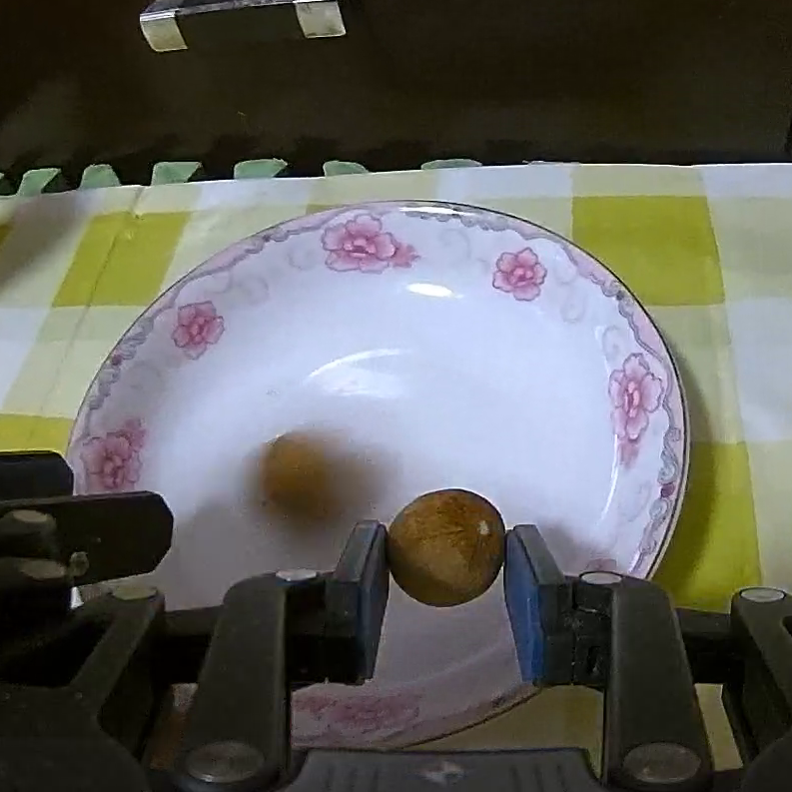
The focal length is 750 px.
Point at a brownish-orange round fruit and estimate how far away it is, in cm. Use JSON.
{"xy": [443, 547], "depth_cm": 13.5}
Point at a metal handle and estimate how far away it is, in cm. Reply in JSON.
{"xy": [299, 6], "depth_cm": 25.7}
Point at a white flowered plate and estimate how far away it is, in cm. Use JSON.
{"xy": [454, 345], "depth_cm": 24.9}
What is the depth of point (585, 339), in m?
0.23
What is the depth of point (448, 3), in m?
0.27
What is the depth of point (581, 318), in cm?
23.1
